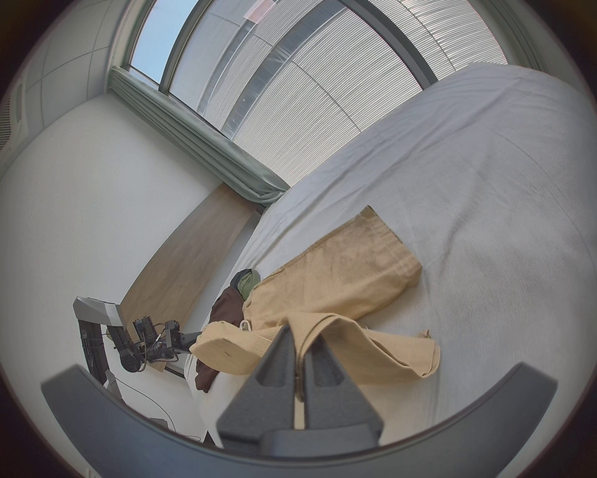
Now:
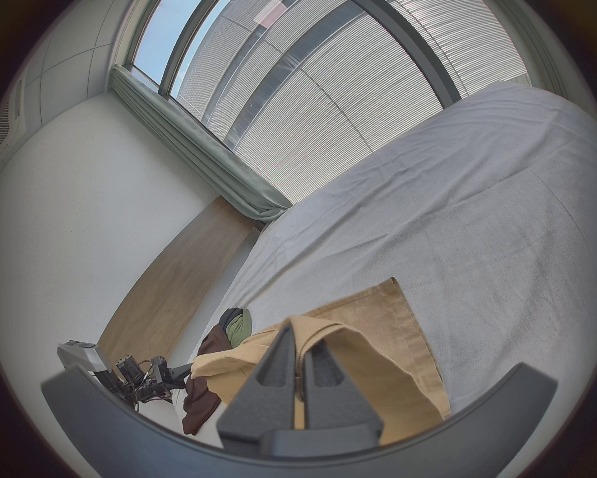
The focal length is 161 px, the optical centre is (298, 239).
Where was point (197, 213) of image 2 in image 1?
[202, 199]
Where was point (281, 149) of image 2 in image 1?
[278, 136]
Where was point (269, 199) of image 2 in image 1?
[269, 182]
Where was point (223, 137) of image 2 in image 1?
[220, 130]
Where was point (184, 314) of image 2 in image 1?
[194, 289]
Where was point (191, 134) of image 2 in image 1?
[194, 127]
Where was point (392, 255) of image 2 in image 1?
[370, 195]
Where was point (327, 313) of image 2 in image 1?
[323, 243]
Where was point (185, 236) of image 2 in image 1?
[192, 219]
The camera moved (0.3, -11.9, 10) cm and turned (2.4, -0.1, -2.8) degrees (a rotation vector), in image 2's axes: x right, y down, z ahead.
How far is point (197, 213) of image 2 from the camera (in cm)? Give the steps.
Same point in image 1: (202, 199)
Lens distortion: too large to triangulate
Depth ≈ 110.2 cm
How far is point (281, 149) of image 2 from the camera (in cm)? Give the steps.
Same point in image 1: (278, 136)
Lens distortion: too large to triangulate
Depth ≈ 105.0 cm
